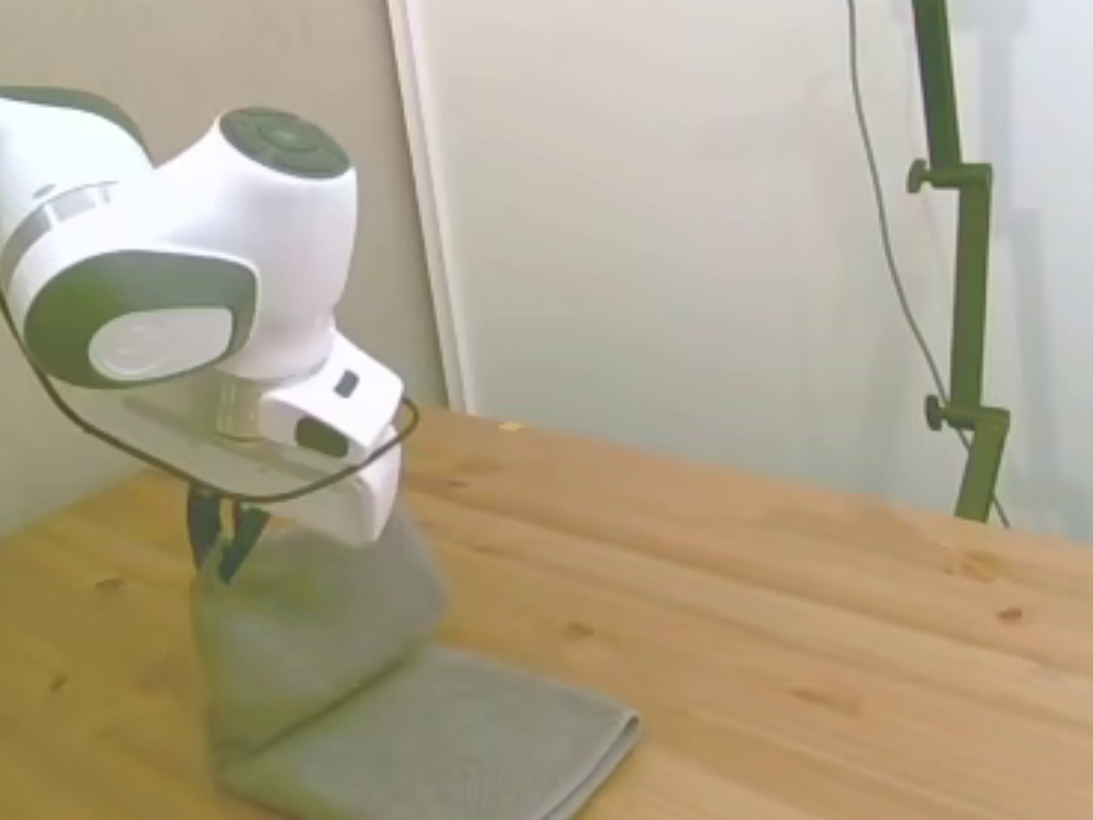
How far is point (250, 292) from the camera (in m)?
0.583
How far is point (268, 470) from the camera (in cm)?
70.2
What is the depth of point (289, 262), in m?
0.596
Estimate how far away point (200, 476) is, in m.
0.719
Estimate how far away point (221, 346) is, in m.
0.587
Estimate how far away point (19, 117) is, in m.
0.606
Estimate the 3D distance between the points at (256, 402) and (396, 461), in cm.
10.5
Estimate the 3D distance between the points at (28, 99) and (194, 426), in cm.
21.4
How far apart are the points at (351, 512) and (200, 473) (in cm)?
9.9
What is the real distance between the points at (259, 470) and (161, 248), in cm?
20.0
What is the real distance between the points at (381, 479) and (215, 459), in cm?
10.7
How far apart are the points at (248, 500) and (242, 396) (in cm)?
11.6
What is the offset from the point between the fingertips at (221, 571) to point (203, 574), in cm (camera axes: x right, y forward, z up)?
-0.9, -1.2, 0.1
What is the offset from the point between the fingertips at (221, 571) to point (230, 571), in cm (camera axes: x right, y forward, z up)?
1.1, -2.0, 0.6
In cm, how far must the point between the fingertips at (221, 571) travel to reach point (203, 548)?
3.5
